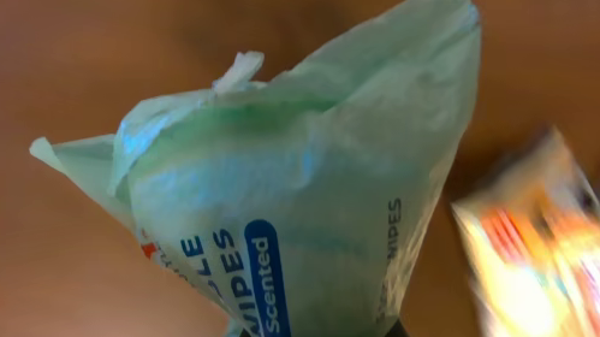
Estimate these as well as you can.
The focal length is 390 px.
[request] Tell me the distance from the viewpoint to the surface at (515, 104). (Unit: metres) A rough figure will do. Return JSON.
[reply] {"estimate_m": 0.30}
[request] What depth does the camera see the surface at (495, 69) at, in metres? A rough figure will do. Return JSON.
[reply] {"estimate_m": 0.29}
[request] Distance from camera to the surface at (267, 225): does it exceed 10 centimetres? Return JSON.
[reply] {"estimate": false}
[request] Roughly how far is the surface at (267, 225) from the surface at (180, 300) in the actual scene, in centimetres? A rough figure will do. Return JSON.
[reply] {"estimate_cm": 20}
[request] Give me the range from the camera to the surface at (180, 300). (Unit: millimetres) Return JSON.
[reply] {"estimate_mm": 236}
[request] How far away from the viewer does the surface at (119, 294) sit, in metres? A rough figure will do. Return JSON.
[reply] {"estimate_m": 0.23}
